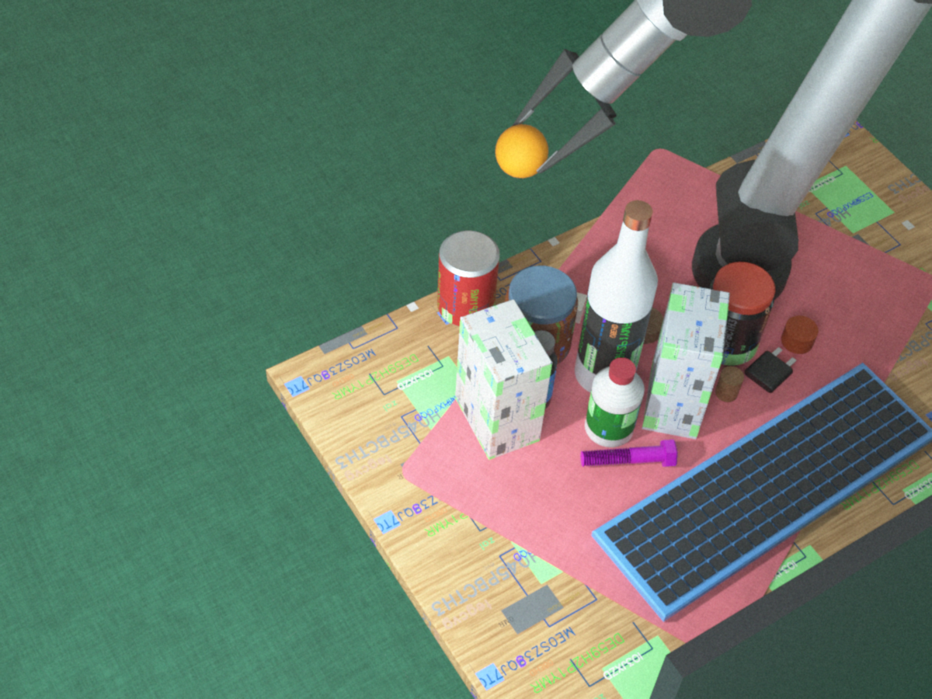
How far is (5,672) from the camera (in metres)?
2.198

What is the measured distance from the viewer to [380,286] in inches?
105.71

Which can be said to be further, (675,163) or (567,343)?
(675,163)

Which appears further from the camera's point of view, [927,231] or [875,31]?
[927,231]

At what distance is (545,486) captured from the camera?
1659 mm

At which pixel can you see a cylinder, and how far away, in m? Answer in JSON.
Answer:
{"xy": [729, 384], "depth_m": 1.713}

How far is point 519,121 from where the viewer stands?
1.703 metres

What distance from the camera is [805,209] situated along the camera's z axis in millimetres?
1941

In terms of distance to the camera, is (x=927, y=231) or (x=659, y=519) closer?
(x=659, y=519)

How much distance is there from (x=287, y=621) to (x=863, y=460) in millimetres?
1010

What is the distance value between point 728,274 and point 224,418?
3.619ft

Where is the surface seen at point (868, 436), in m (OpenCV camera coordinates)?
(0.486, 0.105, 1.700)

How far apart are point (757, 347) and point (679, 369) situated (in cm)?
20.8

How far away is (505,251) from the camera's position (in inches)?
108.26

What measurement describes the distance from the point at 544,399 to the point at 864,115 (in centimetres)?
168.7

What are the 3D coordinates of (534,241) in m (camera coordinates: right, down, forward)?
(0.135, -0.213, 2.768)

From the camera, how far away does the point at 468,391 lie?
166.3cm

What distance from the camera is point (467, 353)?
1615mm

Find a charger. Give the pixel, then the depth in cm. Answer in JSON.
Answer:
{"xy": [770, 370], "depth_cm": 175.6}
